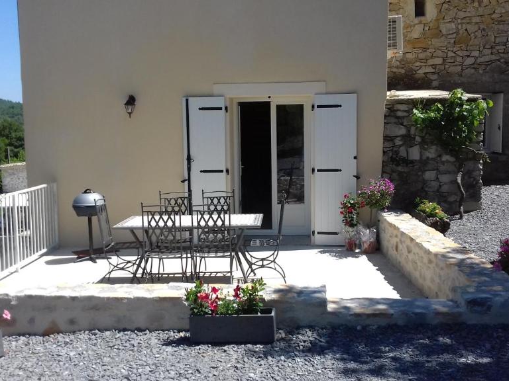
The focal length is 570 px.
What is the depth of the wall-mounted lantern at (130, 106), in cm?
710.2
